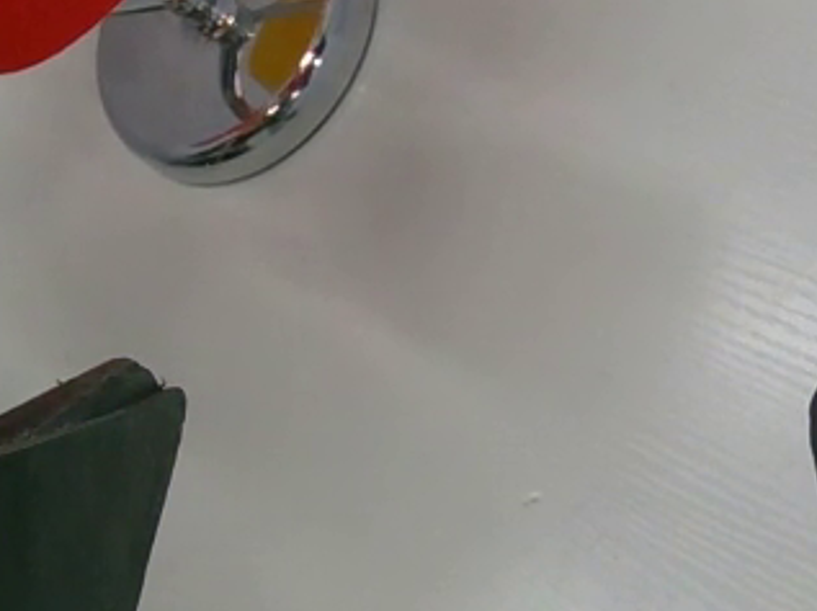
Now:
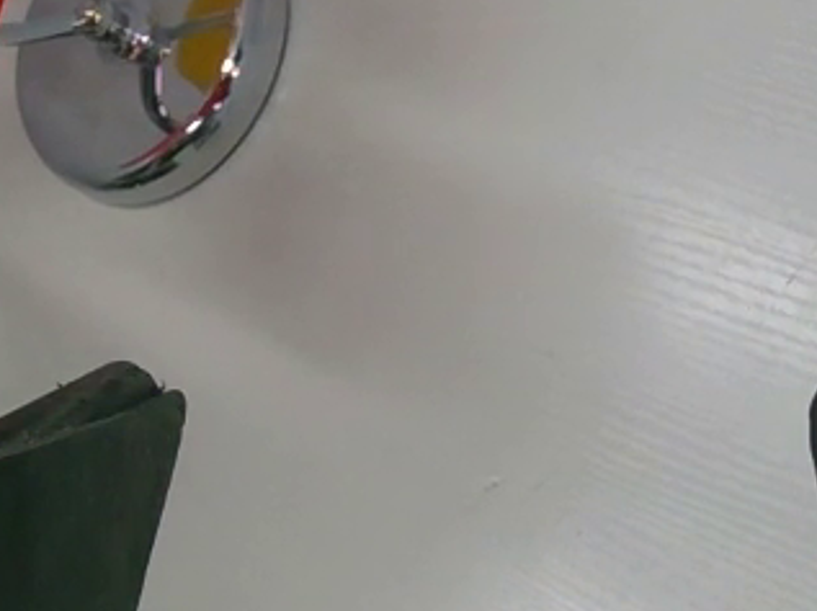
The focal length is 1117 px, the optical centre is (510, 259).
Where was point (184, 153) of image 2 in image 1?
[259, 136]
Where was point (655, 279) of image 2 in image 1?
[717, 305]
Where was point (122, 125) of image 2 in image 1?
[199, 103]
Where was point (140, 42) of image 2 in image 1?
[225, 22]
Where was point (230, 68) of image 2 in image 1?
[313, 53]
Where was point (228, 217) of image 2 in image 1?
[287, 209]
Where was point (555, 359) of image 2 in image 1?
[607, 377]
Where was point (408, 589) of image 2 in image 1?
[437, 597]
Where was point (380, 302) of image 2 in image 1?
[433, 306]
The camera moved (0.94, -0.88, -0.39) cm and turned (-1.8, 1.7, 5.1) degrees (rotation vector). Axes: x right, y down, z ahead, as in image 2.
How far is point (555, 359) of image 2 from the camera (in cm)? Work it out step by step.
Match in image 1: (607, 377)
Lens distortion: small
Without the rotation = (607, 377) rotated by (1.8, -1.7, -5.1) degrees = (582, 334)
Parallax in x = 582 - 555 = 27 px
Pixels from centre = 582 - 510 = 72 px
Depth = (focal length * move right - pixels from centre * move ahead) / parallax = (1117 * 0.94 - 72 * (-0.39)) / 27 = (1049.98 - (-28.08)) / 27 = 1078.06 / 27 = 39.9 cm
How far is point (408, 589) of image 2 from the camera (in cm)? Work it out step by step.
Match in image 1: (437, 597)
Lens distortion: small
Without the rotation = (437, 597) rotated by (1.8, -1.7, -5.1) degrees = (433, 566)
Parallax in x = 433 - 408 = 25 px
Pixels from centre = 433 - 510 = -77 px
Depth = (focal length * move right - pixels from centre * move ahead) / parallax = (1117 * 0.94 - (-77) * (-0.39)) / 25 = (1049.98 - 30.03) / 25 = 1019.95 / 25 = 40.8 cm
